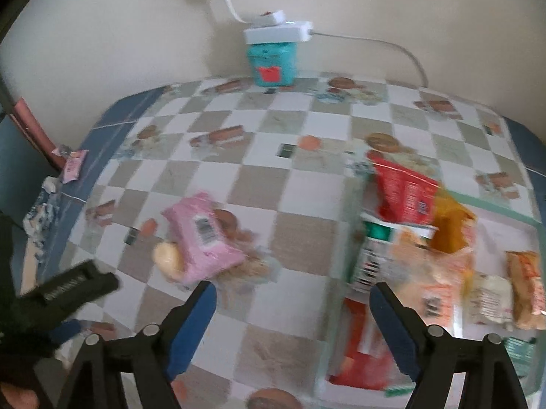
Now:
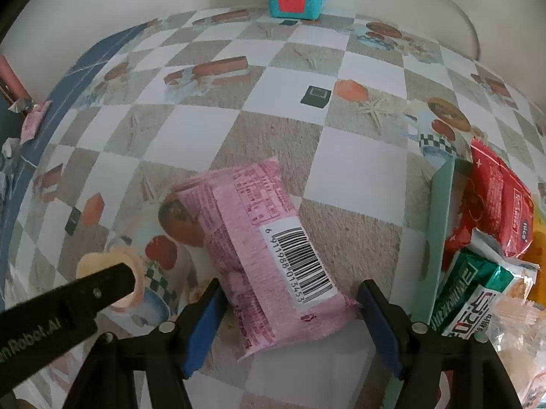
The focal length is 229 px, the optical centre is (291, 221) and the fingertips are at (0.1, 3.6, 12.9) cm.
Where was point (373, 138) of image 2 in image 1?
[321, 172]
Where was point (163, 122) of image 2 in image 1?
[194, 173]
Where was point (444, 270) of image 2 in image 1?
[362, 240]
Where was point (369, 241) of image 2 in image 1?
[315, 231]
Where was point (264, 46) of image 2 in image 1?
[253, 115]
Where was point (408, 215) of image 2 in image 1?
[341, 214]
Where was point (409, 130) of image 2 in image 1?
[346, 162]
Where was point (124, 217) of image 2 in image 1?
[174, 231]
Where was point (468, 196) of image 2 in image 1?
[377, 195]
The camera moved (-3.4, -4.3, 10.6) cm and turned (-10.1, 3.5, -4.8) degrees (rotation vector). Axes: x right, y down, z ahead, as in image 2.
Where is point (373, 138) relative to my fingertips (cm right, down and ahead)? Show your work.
In image 1: (321, 172)
Lens distortion: too large to triangulate
Estimated depth ≈ 15.4 cm
Right of the camera ≈ 6.1 cm
Down from the camera ≈ -6.1 cm
Offset = (right, down, depth) - fingertips = (6.1, -6.1, 15.4) - (0.1, 3.6, 12.9) = (6.0, -9.7, 2.5) cm
If I closed now, would that point be between the fingertips? no
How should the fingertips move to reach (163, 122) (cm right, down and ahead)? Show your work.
In image 1: (194, 173)
Lens distortion: too large to triangulate
Estimated depth ≈ 16.4 cm
Right of the camera ≈ -11.1 cm
Down from the camera ≈ -8.6 cm
Offset = (right, down, depth) - fingertips = (-11.1, -8.6, 16.4) - (0.1, 3.6, 12.9) = (-11.2, -12.2, 3.5) cm
If I closed now, would that point be between the fingertips? no
